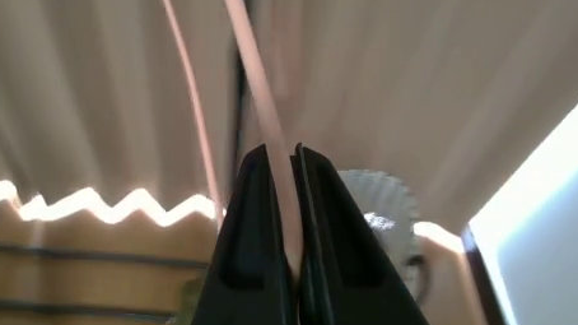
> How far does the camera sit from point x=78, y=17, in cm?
approx. 73.4 centimetres
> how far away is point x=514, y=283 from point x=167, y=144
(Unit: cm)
approx. 96.8 centimetres
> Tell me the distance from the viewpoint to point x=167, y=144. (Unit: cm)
approx. 102.9 centimetres
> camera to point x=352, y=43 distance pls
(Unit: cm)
approx. 90.2 centimetres
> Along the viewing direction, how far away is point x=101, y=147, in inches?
approx. 38.8 inches
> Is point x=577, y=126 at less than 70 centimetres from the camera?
no
